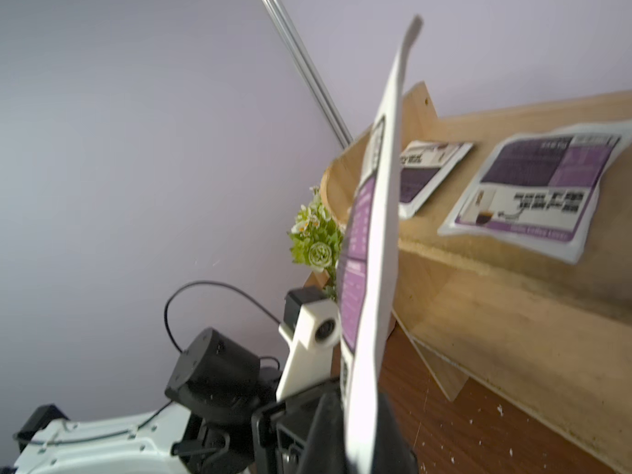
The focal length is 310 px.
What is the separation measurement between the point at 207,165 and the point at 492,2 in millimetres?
602

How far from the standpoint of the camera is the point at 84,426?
0.362m

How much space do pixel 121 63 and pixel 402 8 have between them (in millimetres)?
530

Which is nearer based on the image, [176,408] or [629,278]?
[629,278]

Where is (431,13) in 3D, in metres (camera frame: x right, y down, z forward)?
(0.187, -0.337, 0.484)

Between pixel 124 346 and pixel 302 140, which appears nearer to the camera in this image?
pixel 124 346

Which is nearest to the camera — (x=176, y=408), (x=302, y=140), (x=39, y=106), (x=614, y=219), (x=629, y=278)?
(x=629, y=278)

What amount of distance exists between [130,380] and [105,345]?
0.307 feet

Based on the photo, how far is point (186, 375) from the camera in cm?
28.3

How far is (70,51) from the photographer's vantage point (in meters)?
0.578

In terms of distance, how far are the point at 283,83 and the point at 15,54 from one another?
1.571 ft

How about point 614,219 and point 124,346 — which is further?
point 124,346

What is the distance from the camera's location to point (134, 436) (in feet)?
1.121

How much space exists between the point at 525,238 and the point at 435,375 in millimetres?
420

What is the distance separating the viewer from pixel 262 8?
719mm

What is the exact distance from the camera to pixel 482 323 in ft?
1.405

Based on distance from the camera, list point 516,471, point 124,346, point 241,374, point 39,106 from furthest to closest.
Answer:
1. point 124,346
2. point 39,106
3. point 516,471
4. point 241,374

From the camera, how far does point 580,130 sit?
0.717 feet

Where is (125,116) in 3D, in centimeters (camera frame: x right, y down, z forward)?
(-37.2, -22.1, 63.4)

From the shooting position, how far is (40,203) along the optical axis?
591 millimetres

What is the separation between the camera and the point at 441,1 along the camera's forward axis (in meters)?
0.463

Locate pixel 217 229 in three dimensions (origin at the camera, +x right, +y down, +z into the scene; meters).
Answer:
(-0.231, -0.017, 0.752)

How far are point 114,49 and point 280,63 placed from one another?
33.8cm
